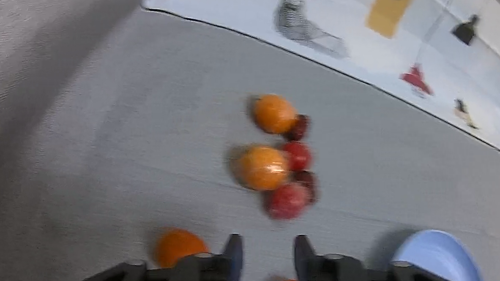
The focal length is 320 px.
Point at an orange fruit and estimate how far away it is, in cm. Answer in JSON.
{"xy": [275, 115], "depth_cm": 29.8}
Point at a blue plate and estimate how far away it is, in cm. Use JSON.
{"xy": [432, 250], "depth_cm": 32.5}
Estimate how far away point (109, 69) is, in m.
0.266
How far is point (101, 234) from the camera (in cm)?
20.3
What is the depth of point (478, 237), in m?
0.392
